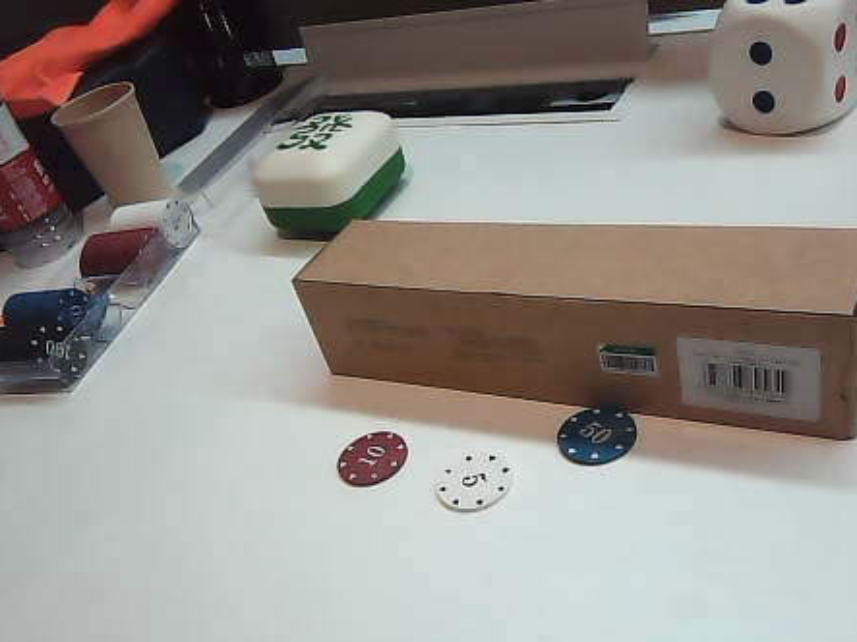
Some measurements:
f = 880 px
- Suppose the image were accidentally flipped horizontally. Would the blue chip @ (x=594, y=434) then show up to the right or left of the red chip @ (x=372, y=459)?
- left
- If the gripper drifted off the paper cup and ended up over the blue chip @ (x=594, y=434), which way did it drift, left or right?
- right
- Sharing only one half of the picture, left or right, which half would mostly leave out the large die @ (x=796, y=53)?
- left
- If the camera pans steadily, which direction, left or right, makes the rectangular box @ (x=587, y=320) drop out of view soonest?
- left
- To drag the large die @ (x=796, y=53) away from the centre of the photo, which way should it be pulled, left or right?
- right
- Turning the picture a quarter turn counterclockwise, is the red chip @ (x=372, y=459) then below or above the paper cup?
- above
